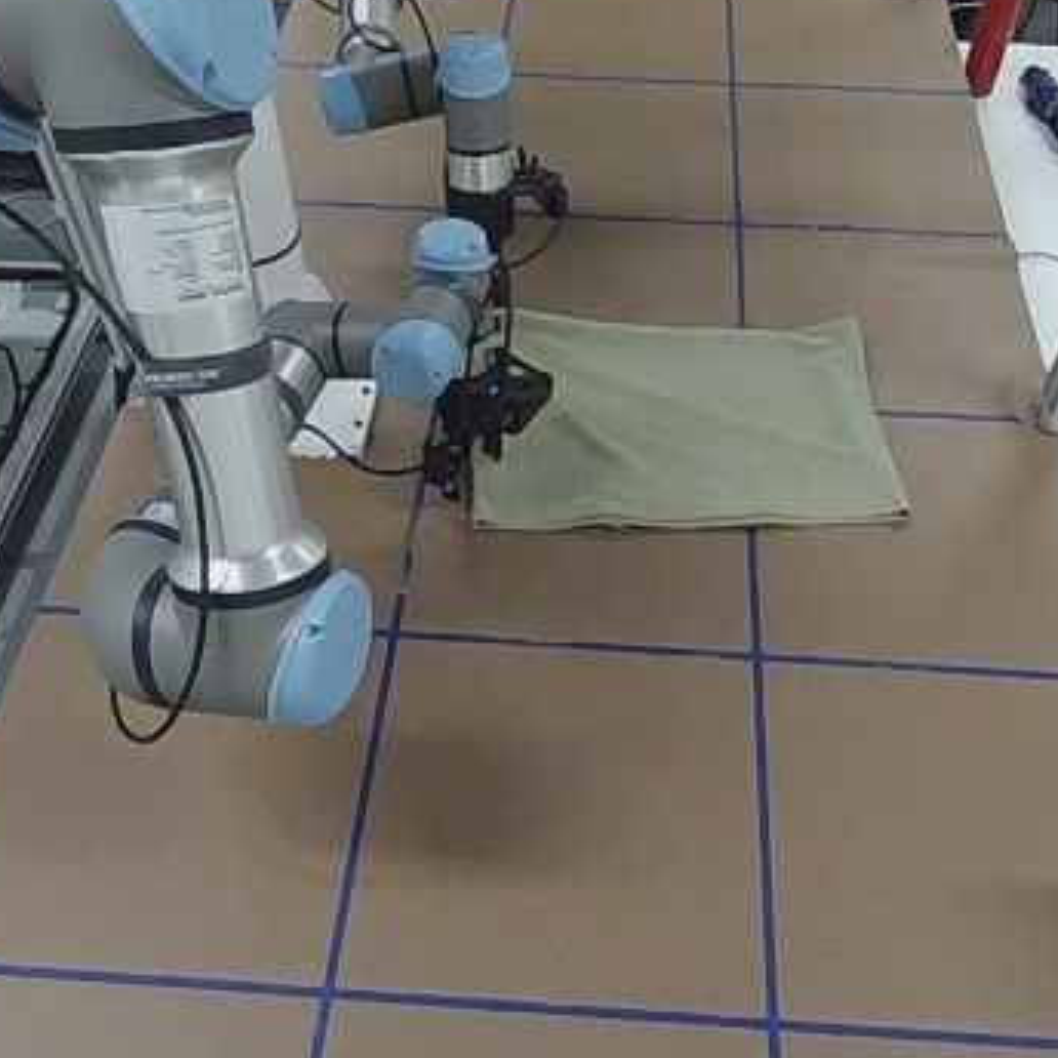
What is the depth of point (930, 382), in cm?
149.0
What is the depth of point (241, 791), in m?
1.134
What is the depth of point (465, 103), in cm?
124.0
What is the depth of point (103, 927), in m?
1.055
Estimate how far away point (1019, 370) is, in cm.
150.0
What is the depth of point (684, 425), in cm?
144.4
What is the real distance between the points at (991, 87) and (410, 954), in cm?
194.2
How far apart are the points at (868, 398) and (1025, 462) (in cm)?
20.9
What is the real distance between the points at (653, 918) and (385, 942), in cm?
24.9
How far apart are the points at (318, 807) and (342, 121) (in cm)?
80.8
